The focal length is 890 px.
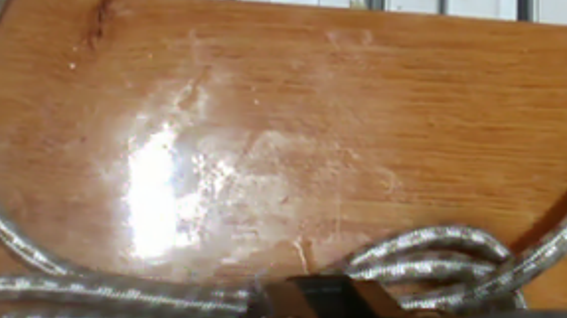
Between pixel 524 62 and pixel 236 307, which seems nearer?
pixel 236 307

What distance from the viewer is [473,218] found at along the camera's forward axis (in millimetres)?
267

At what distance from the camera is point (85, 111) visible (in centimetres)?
25.2

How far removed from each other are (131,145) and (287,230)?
0.166 feet

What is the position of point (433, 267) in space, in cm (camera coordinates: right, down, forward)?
(4.0, 2.9, 25.4)

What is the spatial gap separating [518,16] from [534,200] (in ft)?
0.18

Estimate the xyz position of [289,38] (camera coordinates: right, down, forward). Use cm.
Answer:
(0.2, -3.6, 26.5)

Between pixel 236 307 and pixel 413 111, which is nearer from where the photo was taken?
pixel 236 307

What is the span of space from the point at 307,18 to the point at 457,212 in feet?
0.23

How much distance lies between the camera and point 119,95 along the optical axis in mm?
254

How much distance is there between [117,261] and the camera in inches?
9.80

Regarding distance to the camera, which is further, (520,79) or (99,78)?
(520,79)

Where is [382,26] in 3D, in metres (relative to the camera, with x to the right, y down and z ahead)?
(0.029, -0.040, 0.270)

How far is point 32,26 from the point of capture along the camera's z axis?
252 millimetres

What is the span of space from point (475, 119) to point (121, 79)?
0.342 feet

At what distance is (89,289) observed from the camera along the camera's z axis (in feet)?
0.76

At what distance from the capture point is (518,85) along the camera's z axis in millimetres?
274

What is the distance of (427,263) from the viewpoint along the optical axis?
25.4 centimetres

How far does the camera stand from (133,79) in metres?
0.26

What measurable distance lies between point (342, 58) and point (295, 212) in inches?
1.88

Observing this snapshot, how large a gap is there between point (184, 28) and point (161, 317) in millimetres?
83
